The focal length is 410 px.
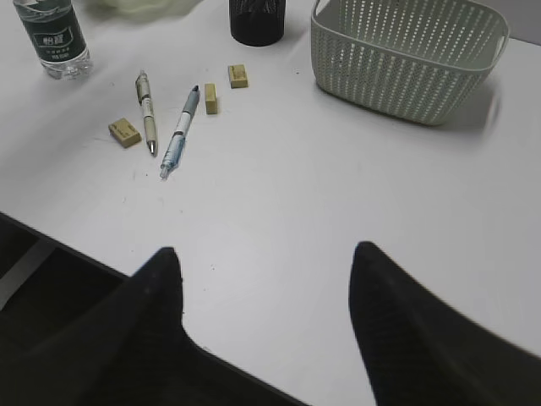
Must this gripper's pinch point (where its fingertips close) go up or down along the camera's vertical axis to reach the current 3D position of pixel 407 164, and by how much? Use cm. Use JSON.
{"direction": "up", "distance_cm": 5.0}

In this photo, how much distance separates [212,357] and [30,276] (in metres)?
1.033

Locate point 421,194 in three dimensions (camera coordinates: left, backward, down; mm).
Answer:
(-152, -423, 7)

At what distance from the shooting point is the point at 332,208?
40.9 centimetres

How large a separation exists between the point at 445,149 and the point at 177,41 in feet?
1.247

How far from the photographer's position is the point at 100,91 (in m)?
0.511

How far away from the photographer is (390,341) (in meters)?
0.091

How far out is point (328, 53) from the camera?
18.41 inches

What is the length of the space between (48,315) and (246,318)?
95.5cm

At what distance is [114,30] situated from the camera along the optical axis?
0.592 m

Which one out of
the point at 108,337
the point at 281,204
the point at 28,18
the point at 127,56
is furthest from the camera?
the point at 127,56

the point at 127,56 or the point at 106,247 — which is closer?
the point at 106,247

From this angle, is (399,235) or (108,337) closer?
(108,337)

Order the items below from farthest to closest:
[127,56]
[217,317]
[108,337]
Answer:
[127,56] → [217,317] → [108,337]

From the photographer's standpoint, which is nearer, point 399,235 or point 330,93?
point 399,235

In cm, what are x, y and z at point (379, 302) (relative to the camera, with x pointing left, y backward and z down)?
(-2.5, -9.7, 2.7)

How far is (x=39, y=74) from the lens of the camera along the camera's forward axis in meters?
0.528

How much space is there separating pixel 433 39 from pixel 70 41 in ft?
1.471

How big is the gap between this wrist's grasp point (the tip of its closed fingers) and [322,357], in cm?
23.0

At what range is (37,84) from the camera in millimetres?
515

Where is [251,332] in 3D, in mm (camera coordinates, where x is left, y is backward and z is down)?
(17, -332, 116)

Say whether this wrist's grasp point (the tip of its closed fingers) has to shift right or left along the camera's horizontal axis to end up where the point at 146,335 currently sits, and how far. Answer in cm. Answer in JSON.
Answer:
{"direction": "left", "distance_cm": 2.5}

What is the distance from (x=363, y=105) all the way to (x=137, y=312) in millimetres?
456

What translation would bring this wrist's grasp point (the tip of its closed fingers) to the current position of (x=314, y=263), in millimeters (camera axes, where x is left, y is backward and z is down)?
(-38, -250, 43)

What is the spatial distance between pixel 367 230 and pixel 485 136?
0.662ft

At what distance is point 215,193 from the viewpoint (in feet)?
1.371

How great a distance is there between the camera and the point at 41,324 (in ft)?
3.500
